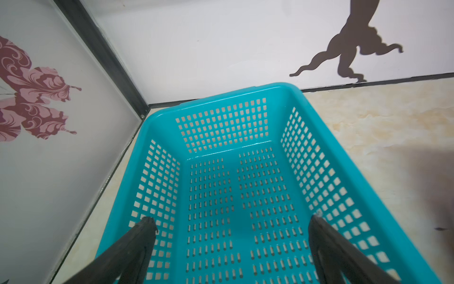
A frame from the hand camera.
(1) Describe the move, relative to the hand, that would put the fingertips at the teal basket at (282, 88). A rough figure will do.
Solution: Right by 9 centimetres, then up by 3 centimetres, then forward by 21 centimetres.
